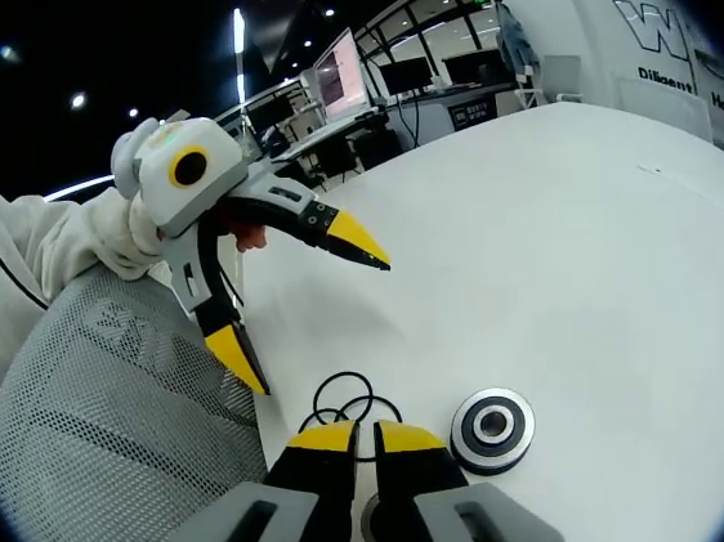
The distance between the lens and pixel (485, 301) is 7.2 inches.
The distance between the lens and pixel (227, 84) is 135.2 inches.
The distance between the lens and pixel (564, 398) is 4.2 inches.
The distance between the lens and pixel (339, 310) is 9.5 inches.
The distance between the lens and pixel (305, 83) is 159.2 inches.
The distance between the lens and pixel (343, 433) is 3.3 inches.
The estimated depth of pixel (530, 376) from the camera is 5.0 inches.
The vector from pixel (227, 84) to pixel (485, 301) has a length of 203.2 inches.
